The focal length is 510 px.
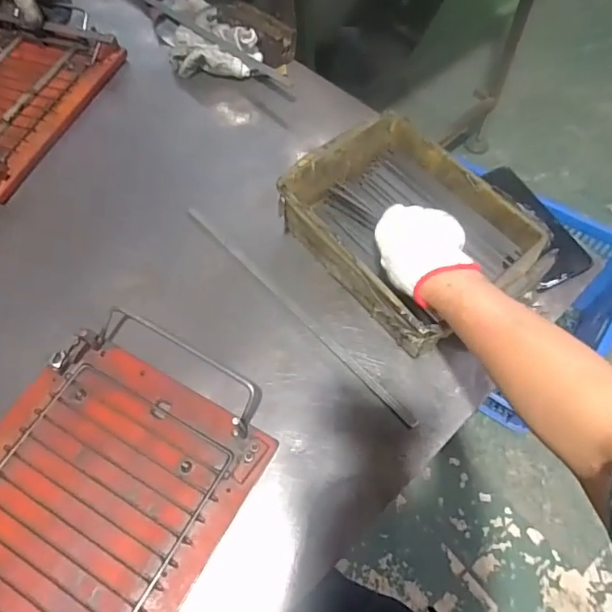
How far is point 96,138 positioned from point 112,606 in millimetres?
562

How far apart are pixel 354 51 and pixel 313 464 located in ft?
5.388

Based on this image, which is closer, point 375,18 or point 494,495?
point 494,495

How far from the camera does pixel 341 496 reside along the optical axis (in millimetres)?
475

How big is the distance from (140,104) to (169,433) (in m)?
0.488

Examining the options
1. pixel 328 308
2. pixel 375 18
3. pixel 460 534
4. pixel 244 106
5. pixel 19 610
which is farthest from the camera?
pixel 375 18

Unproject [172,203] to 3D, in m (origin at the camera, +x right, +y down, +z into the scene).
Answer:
(-0.165, -0.126, 0.632)

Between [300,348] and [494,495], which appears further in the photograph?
[494,495]

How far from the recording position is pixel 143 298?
56.6 centimetres

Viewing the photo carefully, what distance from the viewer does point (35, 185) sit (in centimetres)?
65.4

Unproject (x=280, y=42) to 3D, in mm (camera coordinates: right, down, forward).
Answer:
(-36, -376, 730)

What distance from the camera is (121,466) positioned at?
47.2cm

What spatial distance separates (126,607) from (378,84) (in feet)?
5.702

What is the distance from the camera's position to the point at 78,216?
2.074ft

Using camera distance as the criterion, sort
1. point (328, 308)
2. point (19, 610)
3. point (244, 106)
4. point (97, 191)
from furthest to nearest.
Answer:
point (244, 106), point (97, 191), point (328, 308), point (19, 610)

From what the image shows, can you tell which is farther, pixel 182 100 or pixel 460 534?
pixel 460 534

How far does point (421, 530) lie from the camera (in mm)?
1092

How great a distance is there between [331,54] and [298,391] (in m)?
1.550

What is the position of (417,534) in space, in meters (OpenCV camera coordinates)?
(0.236, 0.485, 1.089)

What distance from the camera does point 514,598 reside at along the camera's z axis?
102.9 centimetres

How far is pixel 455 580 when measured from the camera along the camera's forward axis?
1044 mm

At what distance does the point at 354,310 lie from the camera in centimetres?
55.7

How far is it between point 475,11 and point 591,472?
176.6 cm
